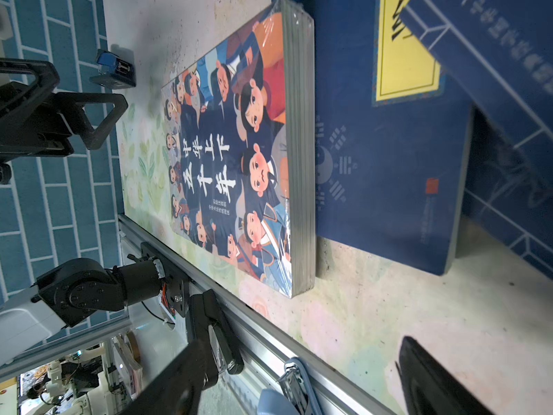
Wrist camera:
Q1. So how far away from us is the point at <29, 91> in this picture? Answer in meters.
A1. Roughly 0.225 meters.

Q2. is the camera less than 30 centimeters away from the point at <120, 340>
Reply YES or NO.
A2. NO

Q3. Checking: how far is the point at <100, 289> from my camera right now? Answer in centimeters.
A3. I'd say 34.0 centimeters.

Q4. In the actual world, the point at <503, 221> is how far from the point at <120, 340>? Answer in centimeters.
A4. I'd say 88.3 centimeters.

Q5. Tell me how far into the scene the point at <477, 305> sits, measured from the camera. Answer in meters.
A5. 0.111 meters, roughly.

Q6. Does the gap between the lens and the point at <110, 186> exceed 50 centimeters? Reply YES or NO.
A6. YES

